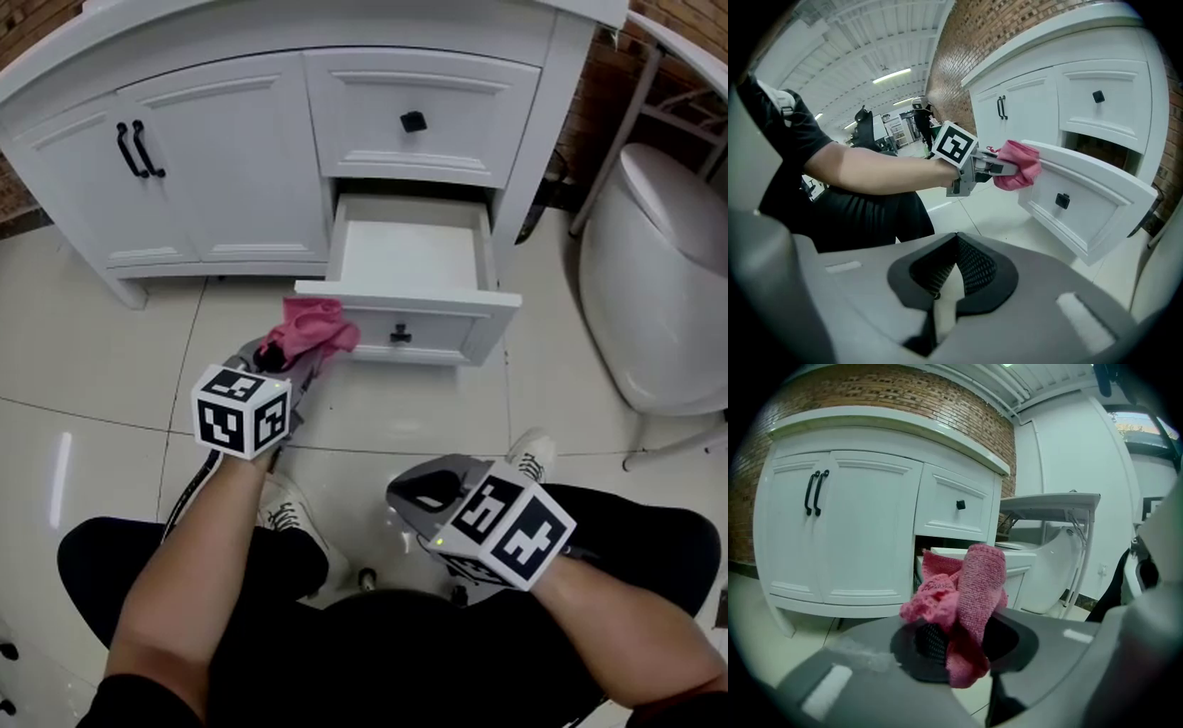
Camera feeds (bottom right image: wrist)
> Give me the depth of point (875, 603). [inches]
10.7in.
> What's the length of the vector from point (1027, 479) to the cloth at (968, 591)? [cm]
164.2cm.
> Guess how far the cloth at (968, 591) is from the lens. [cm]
7.3cm.
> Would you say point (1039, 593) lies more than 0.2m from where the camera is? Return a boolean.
True
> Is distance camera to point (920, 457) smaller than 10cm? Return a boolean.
False
